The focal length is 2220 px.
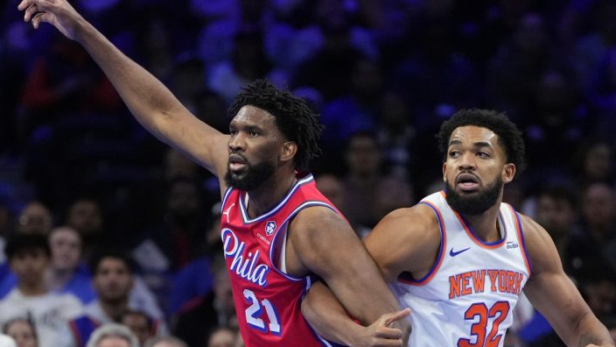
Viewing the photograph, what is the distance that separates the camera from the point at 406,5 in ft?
69.6

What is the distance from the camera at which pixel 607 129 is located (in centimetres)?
1775

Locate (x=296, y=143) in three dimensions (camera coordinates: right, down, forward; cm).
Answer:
(-5, -12, 890)

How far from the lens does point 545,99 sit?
58.9 ft

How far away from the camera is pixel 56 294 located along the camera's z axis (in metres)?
14.8

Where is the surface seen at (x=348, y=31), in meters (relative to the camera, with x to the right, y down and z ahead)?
(0.35, -1.22, 19.11)

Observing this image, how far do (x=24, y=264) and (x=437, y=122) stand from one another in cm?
425

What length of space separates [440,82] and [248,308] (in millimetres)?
9933

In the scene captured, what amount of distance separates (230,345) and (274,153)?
4703 mm

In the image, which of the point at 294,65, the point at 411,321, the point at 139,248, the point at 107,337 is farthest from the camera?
the point at 294,65

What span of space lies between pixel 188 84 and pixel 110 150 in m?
1.07

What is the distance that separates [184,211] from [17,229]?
124 centimetres

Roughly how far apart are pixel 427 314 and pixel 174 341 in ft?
13.8

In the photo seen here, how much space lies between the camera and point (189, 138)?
9773mm

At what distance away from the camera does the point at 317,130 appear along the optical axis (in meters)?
9.07

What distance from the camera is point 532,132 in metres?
17.6

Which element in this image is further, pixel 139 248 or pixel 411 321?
pixel 139 248

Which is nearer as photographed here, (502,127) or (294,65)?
(502,127)

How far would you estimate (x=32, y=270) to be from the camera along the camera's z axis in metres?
14.6

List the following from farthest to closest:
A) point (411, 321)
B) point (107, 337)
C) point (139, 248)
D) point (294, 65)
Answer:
point (294, 65)
point (139, 248)
point (107, 337)
point (411, 321)

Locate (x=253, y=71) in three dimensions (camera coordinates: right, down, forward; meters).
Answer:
(-0.47, -0.88, 19.23)

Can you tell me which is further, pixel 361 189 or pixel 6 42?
pixel 6 42

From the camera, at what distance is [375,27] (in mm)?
20701
